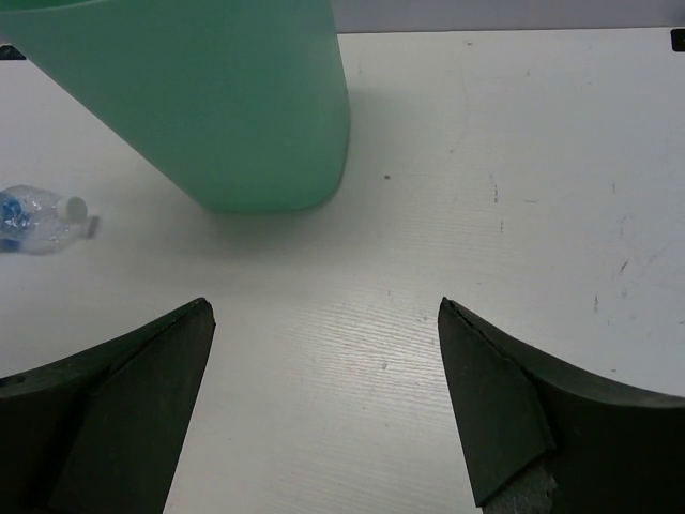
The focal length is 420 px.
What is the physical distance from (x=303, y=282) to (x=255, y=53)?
21.7 centimetres

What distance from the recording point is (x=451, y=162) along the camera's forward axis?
0.435 meters

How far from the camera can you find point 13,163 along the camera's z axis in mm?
581

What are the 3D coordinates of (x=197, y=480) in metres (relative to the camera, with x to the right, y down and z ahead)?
(-0.126, 0.189, 0.361)

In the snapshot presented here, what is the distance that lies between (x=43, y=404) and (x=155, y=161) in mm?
343

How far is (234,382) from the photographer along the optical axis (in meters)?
0.389

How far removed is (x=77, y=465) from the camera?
0.243 ft

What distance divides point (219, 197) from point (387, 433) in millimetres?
272

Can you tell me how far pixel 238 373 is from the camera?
0.392 meters

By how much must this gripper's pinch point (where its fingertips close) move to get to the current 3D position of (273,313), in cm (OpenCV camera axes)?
(-6.1, 3.2, 25.9)

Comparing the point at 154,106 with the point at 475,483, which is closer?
the point at 475,483

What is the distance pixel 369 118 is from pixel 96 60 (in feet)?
0.966

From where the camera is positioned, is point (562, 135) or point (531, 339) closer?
point (531, 339)

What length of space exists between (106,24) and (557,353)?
0.386 m

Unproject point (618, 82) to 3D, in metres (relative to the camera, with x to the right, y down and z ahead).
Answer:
(0.287, -0.188, 0.432)

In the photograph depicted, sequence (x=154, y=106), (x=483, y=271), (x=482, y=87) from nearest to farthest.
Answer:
(x=154, y=106) → (x=483, y=271) → (x=482, y=87)

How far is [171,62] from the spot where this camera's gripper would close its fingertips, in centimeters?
19.8

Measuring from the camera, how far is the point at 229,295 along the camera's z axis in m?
0.427

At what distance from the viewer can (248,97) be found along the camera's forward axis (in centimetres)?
28.8

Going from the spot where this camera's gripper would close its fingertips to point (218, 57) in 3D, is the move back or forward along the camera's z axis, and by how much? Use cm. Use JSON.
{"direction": "forward", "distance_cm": 10.4}

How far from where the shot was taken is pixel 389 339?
37.5 centimetres

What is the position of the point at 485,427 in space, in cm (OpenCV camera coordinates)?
(3.5, 4.1, 10.3)

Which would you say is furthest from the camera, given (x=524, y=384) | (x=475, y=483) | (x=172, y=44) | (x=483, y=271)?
(x=483, y=271)

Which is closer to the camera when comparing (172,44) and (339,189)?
(172,44)

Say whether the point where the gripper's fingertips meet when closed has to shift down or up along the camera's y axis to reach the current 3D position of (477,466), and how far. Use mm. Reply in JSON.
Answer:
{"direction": "down", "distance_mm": 36}

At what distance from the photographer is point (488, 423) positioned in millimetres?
100

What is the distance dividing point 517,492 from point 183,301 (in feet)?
1.327
